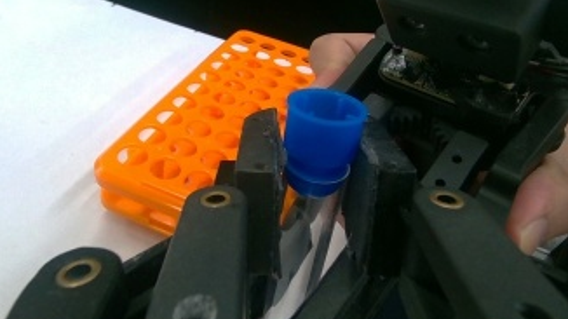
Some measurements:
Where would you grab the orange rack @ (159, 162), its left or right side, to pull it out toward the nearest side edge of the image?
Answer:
left
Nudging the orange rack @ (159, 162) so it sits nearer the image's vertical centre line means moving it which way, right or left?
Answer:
right
